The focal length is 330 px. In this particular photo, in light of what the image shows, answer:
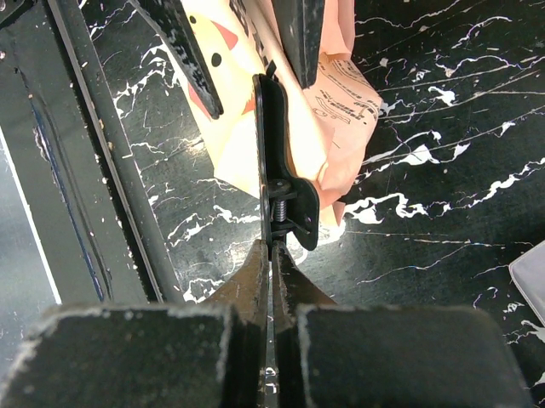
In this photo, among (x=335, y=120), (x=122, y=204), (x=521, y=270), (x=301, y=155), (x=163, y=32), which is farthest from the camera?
(x=122, y=204)

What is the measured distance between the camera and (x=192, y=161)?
32.7 cm

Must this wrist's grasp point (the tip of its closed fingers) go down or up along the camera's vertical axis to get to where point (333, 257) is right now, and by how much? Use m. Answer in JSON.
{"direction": "down", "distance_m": 0.024}

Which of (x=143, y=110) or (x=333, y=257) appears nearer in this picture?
(x=333, y=257)

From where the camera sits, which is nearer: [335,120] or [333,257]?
[335,120]

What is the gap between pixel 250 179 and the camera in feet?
0.610

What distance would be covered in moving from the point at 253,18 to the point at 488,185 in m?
0.215

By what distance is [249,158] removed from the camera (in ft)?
0.602

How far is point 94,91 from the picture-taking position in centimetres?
36.1

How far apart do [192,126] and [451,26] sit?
0.234 meters

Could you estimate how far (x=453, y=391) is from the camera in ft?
0.095

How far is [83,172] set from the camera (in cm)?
37.0

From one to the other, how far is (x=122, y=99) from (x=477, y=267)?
1.204 ft

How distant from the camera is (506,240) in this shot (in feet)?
0.812

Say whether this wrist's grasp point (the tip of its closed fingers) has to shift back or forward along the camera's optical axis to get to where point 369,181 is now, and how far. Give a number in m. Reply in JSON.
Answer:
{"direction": "forward", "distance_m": 0.127}

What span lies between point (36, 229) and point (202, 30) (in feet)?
1.145

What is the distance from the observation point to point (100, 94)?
1.178ft

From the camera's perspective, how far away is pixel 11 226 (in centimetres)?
40.8

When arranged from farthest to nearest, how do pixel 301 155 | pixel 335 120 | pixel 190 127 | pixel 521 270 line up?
pixel 190 127 > pixel 521 270 > pixel 335 120 > pixel 301 155

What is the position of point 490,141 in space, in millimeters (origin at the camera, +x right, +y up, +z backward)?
(160, 49, -246)

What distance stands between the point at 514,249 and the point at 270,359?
237 millimetres

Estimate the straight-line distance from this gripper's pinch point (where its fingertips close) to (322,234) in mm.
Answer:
149

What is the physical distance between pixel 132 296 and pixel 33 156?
20.5 cm

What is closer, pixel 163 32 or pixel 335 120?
pixel 163 32

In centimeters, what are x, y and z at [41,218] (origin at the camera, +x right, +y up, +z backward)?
(-27.9, -1.2, -39.2)

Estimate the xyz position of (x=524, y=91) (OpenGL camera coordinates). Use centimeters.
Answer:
(17.9, 8.4, -23.7)

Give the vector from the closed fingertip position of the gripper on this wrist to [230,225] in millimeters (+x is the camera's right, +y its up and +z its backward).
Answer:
(-42, 2, -170)
